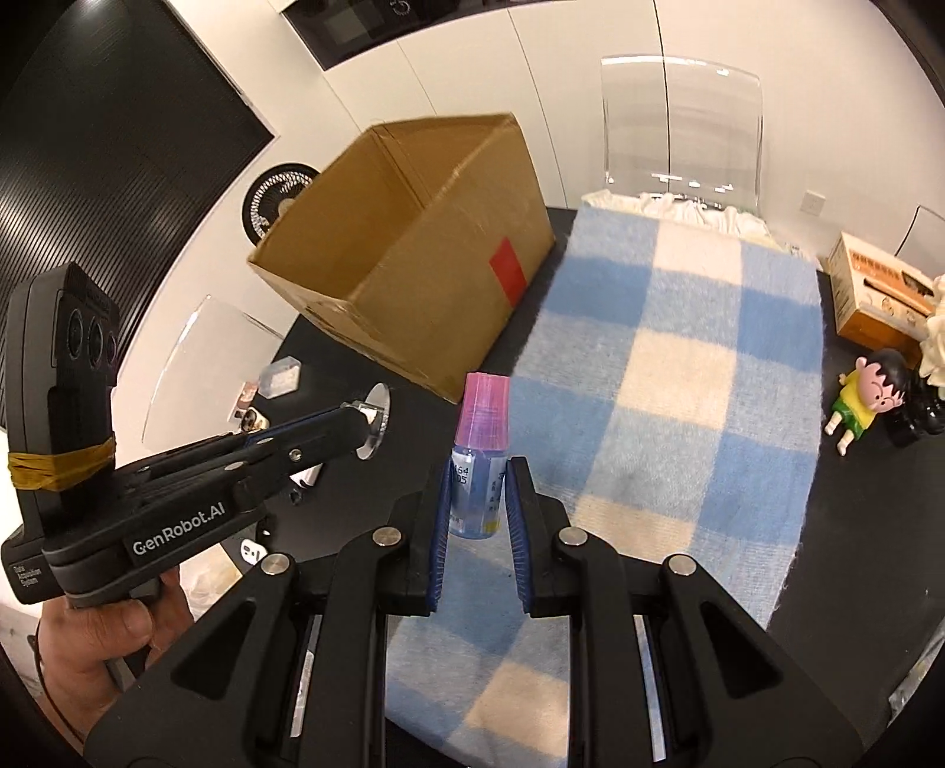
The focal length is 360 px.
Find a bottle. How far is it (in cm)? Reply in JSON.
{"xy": [480, 452], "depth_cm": 11.2}
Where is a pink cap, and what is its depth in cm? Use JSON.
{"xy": [484, 419], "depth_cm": 11.6}
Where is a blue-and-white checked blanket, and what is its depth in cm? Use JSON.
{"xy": [667, 377], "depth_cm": 36.3}
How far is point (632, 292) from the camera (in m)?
0.420
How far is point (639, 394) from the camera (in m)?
0.367
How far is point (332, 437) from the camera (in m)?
0.142
